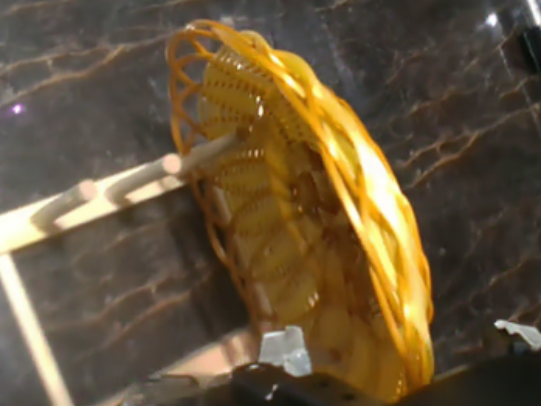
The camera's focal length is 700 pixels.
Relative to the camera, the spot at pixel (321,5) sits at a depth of 20.4 inches.
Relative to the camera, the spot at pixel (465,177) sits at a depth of 22.0 inches.
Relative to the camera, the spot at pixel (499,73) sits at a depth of 23.6 inches.
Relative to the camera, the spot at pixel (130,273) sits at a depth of 16.2 inches.
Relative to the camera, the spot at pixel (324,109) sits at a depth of 10.0 inches.
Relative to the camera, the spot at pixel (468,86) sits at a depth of 22.8 inches.
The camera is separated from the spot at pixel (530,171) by 23.5 inches.
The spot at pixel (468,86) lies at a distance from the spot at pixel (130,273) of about 12.9 inches.
